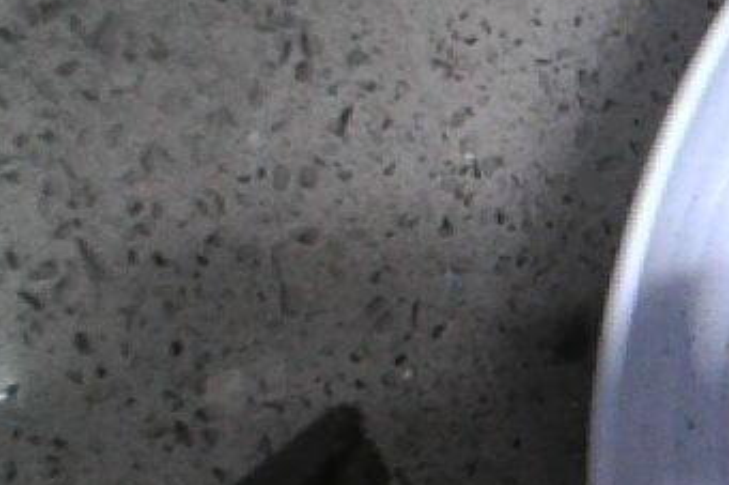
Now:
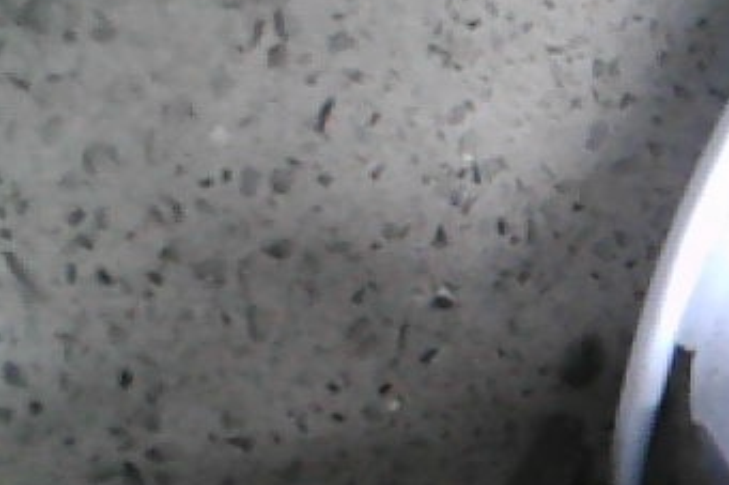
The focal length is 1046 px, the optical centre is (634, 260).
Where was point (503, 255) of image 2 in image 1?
[502, 242]
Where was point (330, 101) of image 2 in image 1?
[348, 108]
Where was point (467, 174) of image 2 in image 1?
[468, 170]
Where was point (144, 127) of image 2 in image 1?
[192, 132]
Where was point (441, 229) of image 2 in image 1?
[447, 219]
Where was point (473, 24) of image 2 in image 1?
[471, 41]
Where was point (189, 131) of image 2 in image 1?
[229, 135]
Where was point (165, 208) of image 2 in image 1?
[210, 201]
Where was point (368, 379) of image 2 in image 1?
[385, 350]
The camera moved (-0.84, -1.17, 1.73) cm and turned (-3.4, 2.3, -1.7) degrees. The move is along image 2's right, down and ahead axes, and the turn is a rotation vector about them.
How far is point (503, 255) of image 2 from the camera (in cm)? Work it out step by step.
Match in image 1: (502, 242)
Lens distortion: small
Corrected for the turn = (502, 242) rotated by (3.4, -2.3, 1.7) degrees = (460, 175)
Disparity in y = 175 − 255 = -80 px
Pixels from centre = 175 − 260 = -85 px
Depth = (focal length × move down − pixels from centre × move ahead) ÷ disparity = (1046 × (-1.17) − (-85) × 1.73) ÷ (-80) = (-1223.82 − (-147.05)) ÷ (-80) = -1076.77 ÷ (-80) = 13.5 cm
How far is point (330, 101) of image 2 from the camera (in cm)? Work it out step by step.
Match in image 1: (348, 108)
Lens distortion: small
Corrected for the turn = (348, 108) rotated by (3.4, -2.3, 1.7) degrees = (305, 32)
Disparity in y = 32 − 101 = -69 px
Pixels from centre = 32 − 260 = -228 px
Depth = (focal length × move down − pixels from centre × move ahead) ÷ disparity = (1046 × (-1.17) − (-228) × 1.73) ÷ (-69) = (-1223.82 − (-394.44)) ÷ (-69) = -829.38 ÷ (-69) = 12.0 cm
